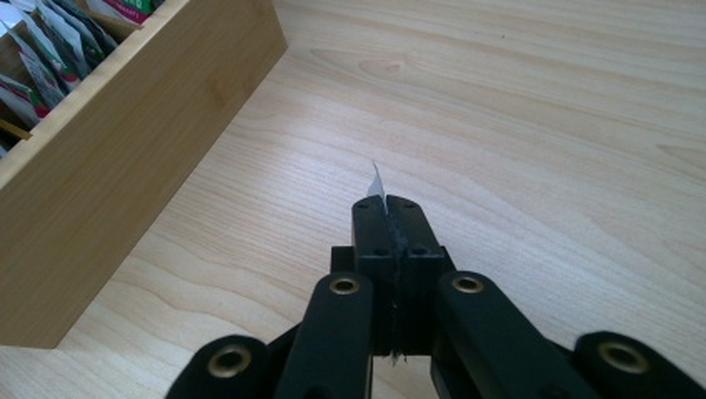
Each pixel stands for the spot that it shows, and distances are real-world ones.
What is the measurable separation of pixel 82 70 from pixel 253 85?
101 mm

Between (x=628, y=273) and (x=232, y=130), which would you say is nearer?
(x=628, y=273)

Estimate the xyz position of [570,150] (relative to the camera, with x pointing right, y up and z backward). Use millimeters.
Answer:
(118, 27, -196)

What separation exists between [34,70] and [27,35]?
2.4 cm

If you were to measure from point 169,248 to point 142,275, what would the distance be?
0.019 metres

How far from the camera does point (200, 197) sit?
0.697ft

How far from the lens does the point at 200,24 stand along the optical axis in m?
0.189

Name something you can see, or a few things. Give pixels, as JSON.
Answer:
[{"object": "thin white tea sachet", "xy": [378, 180]}]

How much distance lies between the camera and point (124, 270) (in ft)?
0.647

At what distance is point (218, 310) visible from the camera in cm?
18.1

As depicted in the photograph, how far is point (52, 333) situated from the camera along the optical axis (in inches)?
7.01

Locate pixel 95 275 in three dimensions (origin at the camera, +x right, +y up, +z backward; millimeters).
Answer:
(-134, -40, -187)

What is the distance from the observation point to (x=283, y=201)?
0.669 ft

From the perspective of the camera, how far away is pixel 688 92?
0.664 ft

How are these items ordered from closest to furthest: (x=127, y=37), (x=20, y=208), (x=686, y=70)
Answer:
(x=20, y=208) < (x=127, y=37) < (x=686, y=70)

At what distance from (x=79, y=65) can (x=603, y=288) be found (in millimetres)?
255

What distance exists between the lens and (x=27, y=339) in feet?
0.553

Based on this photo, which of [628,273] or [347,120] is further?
[347,120]
